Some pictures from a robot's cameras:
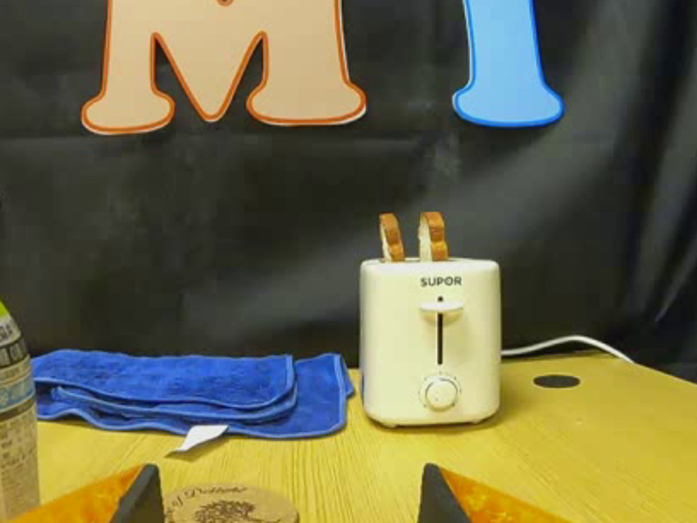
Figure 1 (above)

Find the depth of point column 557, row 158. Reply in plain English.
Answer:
Measured from the camera, point column 557, row 158 is 826 millimeters away.
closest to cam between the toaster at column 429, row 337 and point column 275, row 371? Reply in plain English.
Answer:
Of the toaster at column 429, row 337 and point column 275, row 371, the shallower in depth is the toaster at column 429, row 337.
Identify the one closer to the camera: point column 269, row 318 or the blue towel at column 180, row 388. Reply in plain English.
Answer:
Comparing how far point column 269, row 318 and the blue towel at column 180, row 388 are from the camera, the nearer is the blue towel at column 180, row 388.
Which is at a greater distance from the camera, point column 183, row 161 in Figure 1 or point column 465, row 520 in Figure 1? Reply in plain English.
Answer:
Of point column 183, row 161 in Figure 1 and point column 465, row 520 in Figure 1, the camera is farther from point column 183, row 161 in Figure 1.
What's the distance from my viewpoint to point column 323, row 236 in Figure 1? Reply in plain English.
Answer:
In camera coordinates, point column 323, row 236 in Figure 1 has a depth of 793 millimeters.
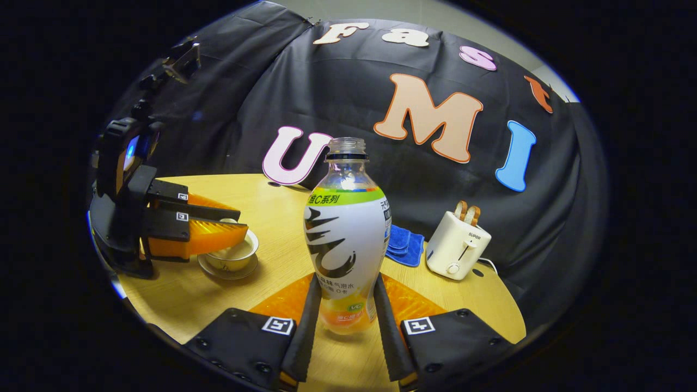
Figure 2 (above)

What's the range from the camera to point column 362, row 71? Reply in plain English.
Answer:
In camera coordinates, point column 362, row 71 has a depth of 590 millimeters.
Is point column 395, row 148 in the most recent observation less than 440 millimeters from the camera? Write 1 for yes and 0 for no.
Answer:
0
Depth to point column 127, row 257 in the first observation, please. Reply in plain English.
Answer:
Seen from the camera, point column 127, row 257 in the first observation lies at a depth of 749 millimeters.
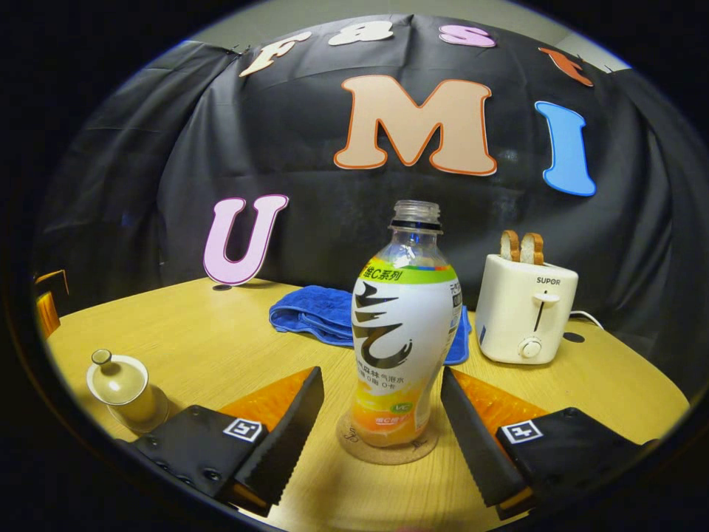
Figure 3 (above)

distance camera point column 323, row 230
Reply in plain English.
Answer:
In camera coordinates, point column 323, row 230 has a depth of 669 millimeters.
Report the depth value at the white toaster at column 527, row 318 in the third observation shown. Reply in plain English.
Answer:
The distance between the lens and the white toaster at column 527, row 318 in the third observation shown is 241 millimeters.
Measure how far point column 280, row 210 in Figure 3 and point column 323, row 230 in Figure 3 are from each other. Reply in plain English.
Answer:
Point column 280, row 210 in Figure 3 and point column 323, row 230 in Figure 3 are 166 millimeters apart.
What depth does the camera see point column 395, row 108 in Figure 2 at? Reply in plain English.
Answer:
The camera is separated from point column 395, row 108 in Figure 2 by 588 millimeters.
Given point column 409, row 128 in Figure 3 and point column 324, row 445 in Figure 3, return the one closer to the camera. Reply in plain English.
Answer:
Out of point column 409, row 128 in Figure 3 and point column 324, row 445 in Figure 3, closest to the camera is point column 324, row 445 in Figure 3.
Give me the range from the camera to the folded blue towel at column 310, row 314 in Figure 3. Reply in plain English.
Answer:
The folded blue towel at column 310, row 314 in Figure 3 is at a depth of 429 millimeters.
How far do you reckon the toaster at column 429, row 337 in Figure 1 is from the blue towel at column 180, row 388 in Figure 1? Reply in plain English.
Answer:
The distance of the toaster at column 429, row 337 in Figure 1 from the blue towel at column 180, row 388 in Figure 1 is about 274 millimeters.
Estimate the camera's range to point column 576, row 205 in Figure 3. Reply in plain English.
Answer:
The estimated depth of point column 576, row 205 in Figure 3 from the camera is 430 millimeters.
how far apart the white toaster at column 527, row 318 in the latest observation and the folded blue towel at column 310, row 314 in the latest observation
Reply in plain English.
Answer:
The direct distance between the white toaster at column 527, row 318 in the latest observation and the folded blue towel at column 310, row 314 in the latest observation works out to 360 millimeters.
